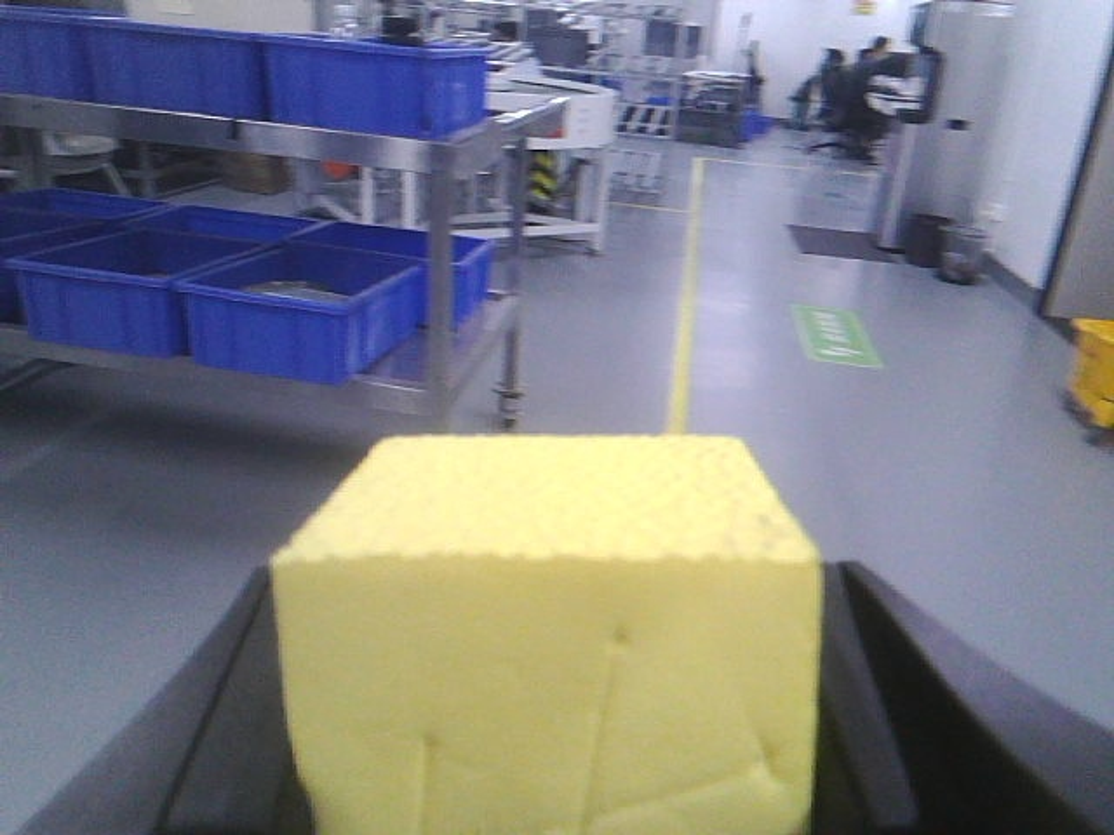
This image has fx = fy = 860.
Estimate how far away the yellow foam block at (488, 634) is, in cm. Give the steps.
Real size ≈ 4.9 cm
Opposite edges: (277, 634), (820, 634)
Size in pixels = 820 - 277 = 543 px
Distance from the camera = focal length · real size / size in pixels = 860 · 4.9 / 543 = 7.8 cm
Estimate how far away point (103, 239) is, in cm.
201.1
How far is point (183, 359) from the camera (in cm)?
124.9
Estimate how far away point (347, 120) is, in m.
1.432
